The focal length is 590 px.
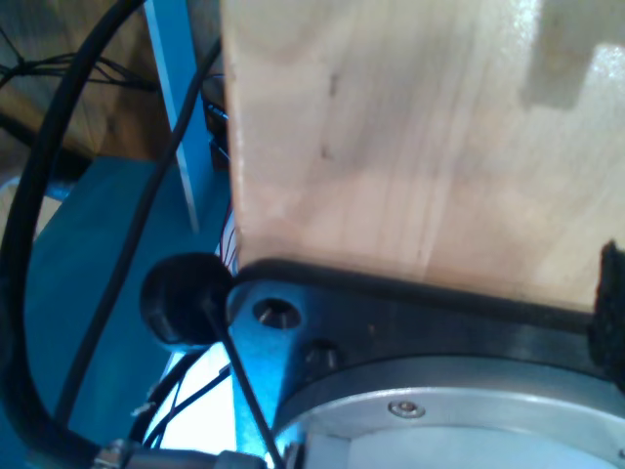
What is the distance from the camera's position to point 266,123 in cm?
11.5

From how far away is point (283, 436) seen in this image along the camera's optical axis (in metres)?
0.160

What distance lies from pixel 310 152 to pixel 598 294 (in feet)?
0.228

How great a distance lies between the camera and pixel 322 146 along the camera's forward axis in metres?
0.116

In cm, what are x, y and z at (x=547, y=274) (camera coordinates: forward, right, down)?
(12.8, 5.1, 0.8)

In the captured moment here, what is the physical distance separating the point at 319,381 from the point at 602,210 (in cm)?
7.4

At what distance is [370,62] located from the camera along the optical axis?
0.334ft

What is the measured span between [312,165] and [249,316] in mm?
50

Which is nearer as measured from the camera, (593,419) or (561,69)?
(561,69)

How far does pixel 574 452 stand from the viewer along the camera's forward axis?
0.135 metres

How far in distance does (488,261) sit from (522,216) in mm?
14

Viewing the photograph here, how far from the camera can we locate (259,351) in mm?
162

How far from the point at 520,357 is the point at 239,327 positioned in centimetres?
6.9

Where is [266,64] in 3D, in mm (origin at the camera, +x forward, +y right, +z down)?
(106, -8, -31)

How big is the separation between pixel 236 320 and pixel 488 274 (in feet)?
0.212

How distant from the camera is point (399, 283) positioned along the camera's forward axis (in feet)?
0.454

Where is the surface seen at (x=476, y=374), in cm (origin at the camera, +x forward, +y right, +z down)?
(12.9, 3.6, 2.9)

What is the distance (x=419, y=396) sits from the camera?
136 millimetres

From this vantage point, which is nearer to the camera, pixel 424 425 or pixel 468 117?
pixel 468 117

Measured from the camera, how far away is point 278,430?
0.159 metres

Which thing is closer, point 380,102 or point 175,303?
point 380,102
